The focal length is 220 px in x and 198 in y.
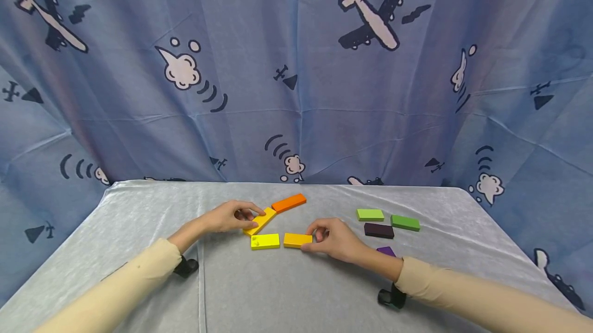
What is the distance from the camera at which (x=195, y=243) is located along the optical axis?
1.590 ft

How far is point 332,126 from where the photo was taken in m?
0.555

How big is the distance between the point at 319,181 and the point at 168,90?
0.447 metres

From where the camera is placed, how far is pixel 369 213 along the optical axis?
0.543 metres

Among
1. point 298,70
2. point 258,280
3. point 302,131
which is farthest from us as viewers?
point 302,131

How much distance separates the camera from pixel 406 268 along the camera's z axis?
0.337 metres

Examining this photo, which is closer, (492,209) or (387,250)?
(387,250)

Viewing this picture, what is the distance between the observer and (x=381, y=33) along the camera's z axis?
1.427 ft

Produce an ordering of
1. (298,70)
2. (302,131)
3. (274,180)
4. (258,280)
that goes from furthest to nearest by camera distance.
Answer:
1. (274,180)
2. (302,131)
3. (298,70)
4. (258,280)

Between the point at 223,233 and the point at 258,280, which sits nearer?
the point at 258,280

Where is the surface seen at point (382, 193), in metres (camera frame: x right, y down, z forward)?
(0.268, 0.082, 0.622)

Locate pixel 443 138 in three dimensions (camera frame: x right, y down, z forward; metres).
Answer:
(0.402, -0.082, 0.568)

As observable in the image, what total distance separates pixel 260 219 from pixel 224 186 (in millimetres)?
180

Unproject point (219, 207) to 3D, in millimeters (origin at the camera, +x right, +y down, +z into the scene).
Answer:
(-144, 95, 473)

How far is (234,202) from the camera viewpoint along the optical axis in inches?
19.26

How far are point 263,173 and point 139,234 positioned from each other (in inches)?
13.08

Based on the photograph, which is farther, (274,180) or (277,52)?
(274,180)

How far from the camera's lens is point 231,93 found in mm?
500

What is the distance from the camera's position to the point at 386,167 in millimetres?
614

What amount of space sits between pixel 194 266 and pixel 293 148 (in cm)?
36.8

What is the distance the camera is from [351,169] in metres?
0.623

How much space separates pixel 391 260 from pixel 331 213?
0.712 feet

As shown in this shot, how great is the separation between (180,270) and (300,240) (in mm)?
237
